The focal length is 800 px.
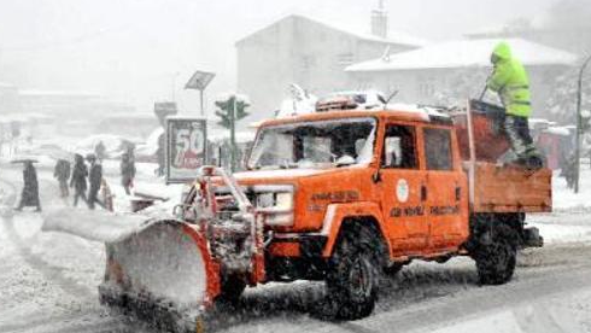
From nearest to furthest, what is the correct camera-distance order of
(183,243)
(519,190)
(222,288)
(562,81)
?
(183,243), (222,288), (519,190), (562,81)

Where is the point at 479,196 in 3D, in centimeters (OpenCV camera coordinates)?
(239, 39, 1047)

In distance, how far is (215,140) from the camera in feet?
163

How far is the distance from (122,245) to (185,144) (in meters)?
9.88

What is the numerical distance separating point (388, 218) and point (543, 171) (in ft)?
12.7

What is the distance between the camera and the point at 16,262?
43.9 ft

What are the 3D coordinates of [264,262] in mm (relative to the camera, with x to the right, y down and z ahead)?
(-320, 996, 8257)

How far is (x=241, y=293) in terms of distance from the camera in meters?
9.91

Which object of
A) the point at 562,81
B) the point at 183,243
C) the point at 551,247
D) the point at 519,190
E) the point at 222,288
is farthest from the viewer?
the point at 562,81

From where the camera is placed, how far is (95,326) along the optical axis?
8.29 meters

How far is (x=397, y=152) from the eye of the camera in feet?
30.5

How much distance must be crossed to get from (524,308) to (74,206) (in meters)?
17.8

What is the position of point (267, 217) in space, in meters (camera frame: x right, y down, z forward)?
(-0.29, 0.53, 8.26)

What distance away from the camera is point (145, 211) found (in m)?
10.6

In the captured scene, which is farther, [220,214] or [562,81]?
[562,81]

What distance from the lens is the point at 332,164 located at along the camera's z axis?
8.96 m

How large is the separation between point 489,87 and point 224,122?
7603 millimetres

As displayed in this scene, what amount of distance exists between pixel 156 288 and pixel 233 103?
10231 mm

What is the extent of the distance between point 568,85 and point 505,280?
59913 millimetres

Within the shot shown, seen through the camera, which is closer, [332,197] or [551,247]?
[332,197]

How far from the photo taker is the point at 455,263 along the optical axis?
44.1 feet

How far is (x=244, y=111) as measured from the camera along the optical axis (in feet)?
60.3
